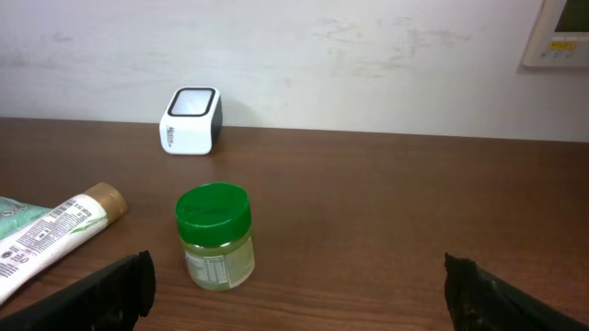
> Width of the jar at (213, 214) please. Measure in inches.
about 2.4 inches
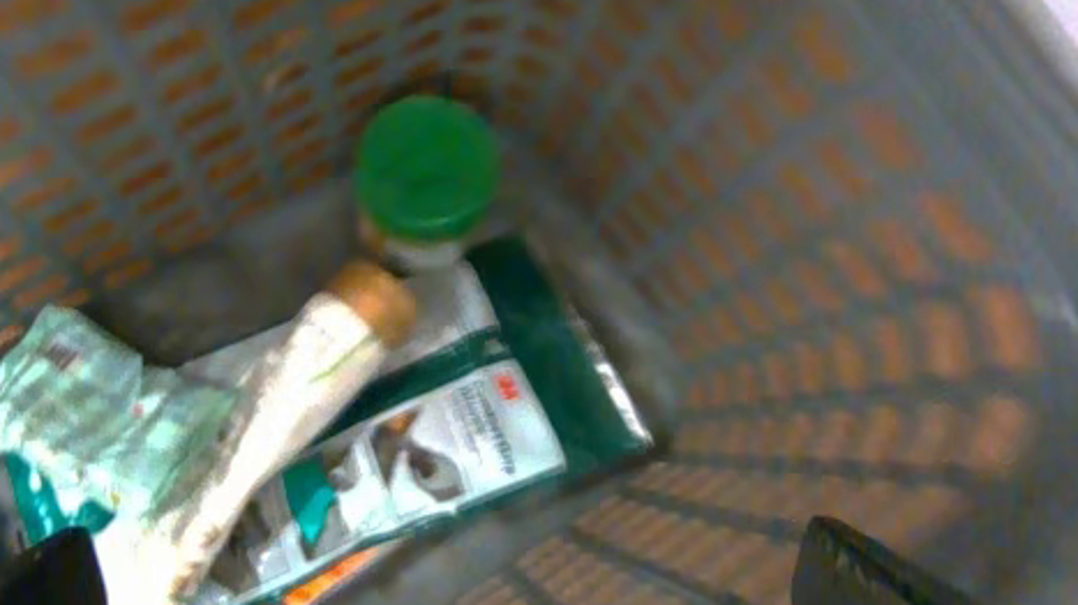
> Width of the green lid at (430, 146) please. Measure in inches.
about 2.7 inches
